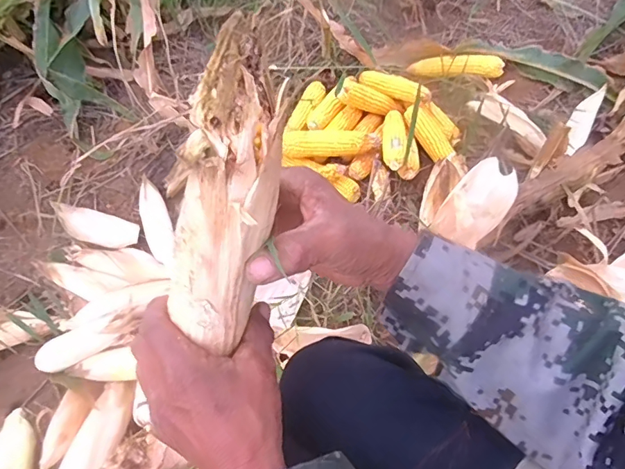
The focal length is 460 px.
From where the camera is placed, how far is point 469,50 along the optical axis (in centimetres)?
115.8

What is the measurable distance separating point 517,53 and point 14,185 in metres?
1.27

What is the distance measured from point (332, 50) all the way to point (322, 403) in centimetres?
97.9

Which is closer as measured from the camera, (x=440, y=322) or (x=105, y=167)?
(x=440, y=322)

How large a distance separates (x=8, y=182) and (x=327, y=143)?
779 mm

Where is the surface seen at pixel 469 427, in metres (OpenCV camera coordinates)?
(0.138, 0.168, 0.399)

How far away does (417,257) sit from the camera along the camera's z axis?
0.34 m

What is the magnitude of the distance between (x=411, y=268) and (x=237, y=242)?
13.6 cm

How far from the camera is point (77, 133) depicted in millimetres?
1174

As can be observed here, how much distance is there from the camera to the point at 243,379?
12.85 inches

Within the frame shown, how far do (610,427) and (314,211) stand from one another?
0.26 meters

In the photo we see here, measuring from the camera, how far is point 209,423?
30.9 centimetres

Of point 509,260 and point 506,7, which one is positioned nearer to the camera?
point 509,260

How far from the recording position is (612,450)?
0.32 meters

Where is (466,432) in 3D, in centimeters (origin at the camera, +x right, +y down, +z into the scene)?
(13.4, 17.3, 39.8)

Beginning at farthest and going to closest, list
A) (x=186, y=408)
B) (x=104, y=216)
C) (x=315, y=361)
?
(x=104, y=216) > (x=315, y=361) > (x=186, y=408)

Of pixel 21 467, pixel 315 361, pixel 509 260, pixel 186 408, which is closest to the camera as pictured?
pixel 186 408

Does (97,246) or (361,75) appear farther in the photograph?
(361,75)

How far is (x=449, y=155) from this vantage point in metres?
1.03

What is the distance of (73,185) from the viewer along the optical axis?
1093 millimetres

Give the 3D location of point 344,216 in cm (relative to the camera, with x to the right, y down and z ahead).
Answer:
(2.2, -1.3, 32.3)

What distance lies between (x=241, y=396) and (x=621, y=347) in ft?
0.88

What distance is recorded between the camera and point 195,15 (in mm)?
1341
